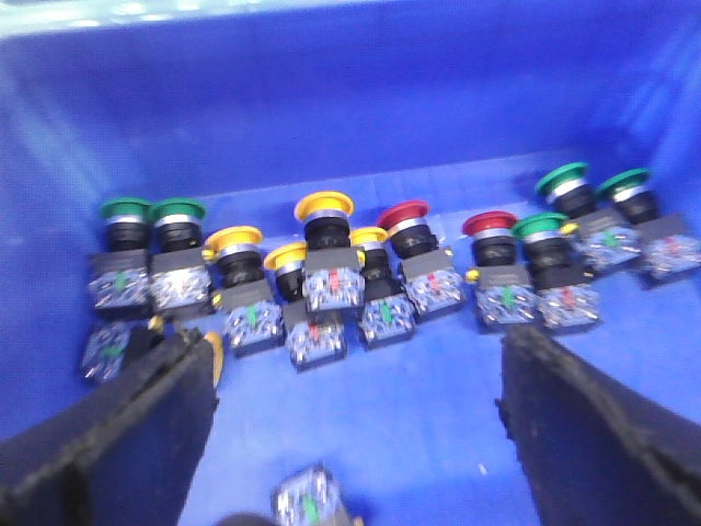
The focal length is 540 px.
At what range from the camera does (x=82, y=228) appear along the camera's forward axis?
34.0 cm

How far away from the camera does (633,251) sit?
35.1cm

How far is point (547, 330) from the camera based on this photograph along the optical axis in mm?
338

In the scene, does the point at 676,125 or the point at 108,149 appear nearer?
the point at 108,149

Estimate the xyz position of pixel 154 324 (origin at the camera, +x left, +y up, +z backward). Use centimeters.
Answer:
(11.7, -5.0, -32.4)

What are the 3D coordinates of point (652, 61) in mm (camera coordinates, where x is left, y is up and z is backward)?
(-193, 115, -350)

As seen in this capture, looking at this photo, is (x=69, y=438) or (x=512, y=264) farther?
(x=512, y=264)

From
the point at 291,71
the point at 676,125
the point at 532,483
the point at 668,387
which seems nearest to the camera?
the point at 532,483

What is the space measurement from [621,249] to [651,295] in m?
0.042

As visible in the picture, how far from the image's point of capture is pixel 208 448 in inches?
12.77

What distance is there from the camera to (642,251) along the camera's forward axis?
351 millimetres

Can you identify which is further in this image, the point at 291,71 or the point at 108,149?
the point at 108,149

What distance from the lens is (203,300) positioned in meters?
0.332

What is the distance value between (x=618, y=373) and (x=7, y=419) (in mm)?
333

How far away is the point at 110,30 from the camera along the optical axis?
269mm

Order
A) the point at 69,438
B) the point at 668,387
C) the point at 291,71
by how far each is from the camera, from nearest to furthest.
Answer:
the point at 69,438 < the point at 291,71 < the point at 668,387

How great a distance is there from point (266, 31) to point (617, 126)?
0.876 ft

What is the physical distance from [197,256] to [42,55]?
0.449ft

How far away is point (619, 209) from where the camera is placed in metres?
0.368

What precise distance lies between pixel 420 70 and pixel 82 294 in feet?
0.797

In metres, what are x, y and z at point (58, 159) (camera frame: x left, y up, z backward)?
(0.169, 0.047, -0.315)

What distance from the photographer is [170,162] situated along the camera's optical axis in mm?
355

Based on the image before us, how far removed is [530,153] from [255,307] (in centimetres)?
24.0
